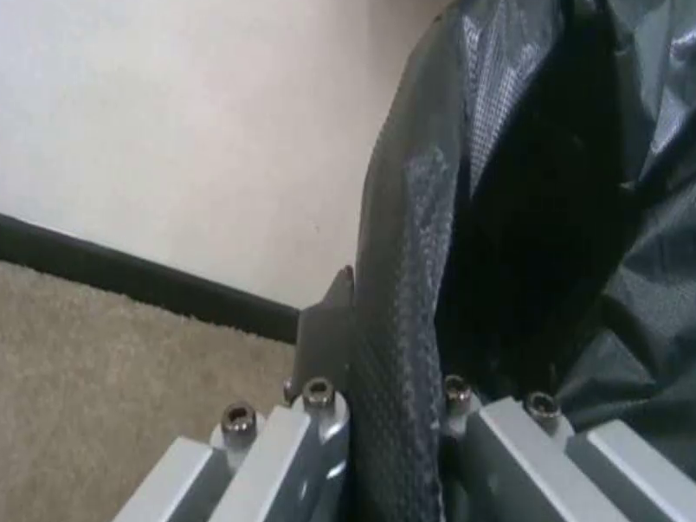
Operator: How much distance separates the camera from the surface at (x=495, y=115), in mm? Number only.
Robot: 145
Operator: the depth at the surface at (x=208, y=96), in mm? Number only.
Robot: 443
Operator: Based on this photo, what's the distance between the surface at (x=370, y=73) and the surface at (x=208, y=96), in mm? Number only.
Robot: 174
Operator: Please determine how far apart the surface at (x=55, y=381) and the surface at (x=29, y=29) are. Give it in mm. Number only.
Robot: 280
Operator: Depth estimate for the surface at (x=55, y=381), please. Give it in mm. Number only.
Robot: 462
